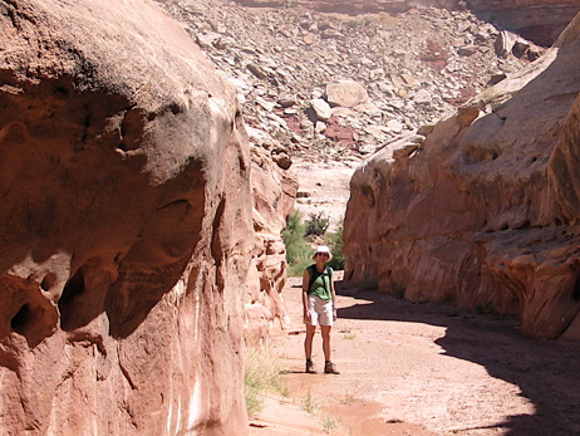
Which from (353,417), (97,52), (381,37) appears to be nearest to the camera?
(97,52)

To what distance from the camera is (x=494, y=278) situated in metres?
18.4

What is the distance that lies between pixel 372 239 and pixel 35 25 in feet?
76.4

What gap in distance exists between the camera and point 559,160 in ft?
48.7

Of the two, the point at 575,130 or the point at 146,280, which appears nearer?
the point at 146,280

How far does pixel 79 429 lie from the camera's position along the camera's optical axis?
425 centimetres

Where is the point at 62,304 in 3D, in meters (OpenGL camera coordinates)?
(-1.09, -0.42, -4.37)

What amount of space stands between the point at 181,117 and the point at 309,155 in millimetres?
41157

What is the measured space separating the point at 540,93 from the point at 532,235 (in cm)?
581

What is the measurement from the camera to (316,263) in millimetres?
9749

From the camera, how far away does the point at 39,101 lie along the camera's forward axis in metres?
3.67

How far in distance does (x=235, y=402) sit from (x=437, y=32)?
60.4 metres

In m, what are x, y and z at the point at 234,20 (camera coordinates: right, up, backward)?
(-3.70, 13.27, -61.17)

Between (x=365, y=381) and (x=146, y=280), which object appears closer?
(x=146, y=280)

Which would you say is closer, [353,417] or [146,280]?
[146,280]

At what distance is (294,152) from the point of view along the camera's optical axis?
45.3 meters

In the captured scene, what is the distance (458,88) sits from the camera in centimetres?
5687

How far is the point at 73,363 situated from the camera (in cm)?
431

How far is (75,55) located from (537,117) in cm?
1715

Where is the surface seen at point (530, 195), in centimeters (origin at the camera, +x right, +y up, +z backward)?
(484, 46, -1768)

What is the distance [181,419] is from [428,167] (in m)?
19.0

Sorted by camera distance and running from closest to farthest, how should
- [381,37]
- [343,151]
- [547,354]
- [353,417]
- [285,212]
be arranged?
[353,417] < [547,354] < [285,212] < [343,151] < [381,37]

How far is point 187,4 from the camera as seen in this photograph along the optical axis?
61531mm
